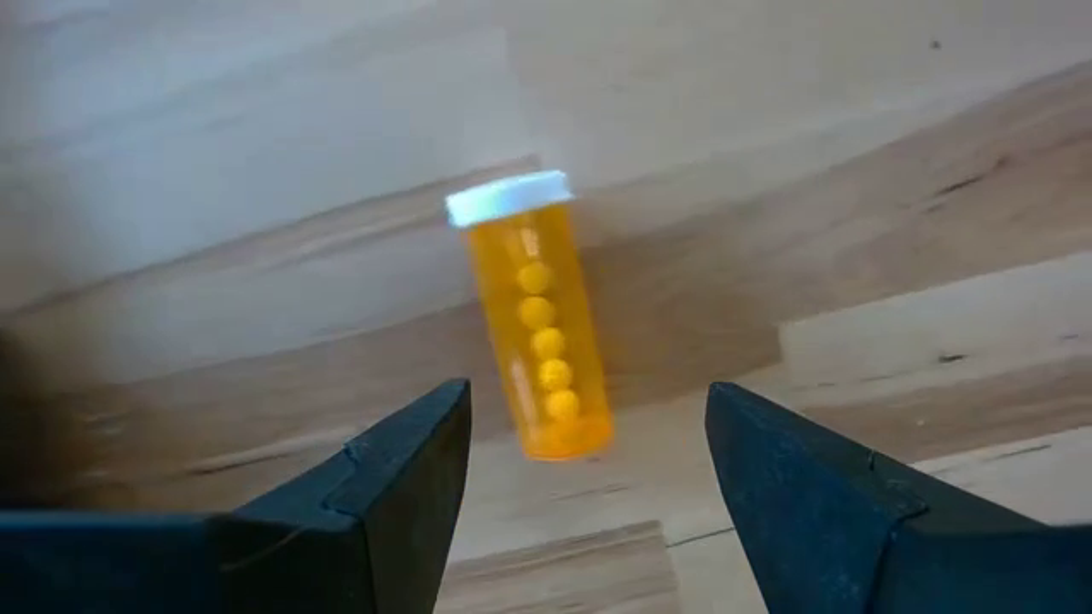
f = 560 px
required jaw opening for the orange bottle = 25 millimeters
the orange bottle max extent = 68 millimeters
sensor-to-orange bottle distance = 119 millimeters
